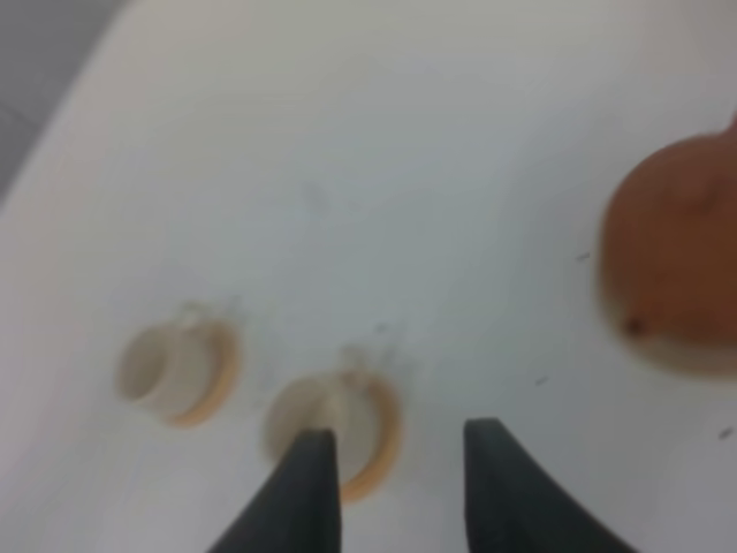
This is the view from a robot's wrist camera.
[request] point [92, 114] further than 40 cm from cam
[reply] Yes.
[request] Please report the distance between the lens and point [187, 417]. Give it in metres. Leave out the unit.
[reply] 0.479
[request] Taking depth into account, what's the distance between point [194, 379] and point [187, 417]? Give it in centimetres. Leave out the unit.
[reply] 3.8
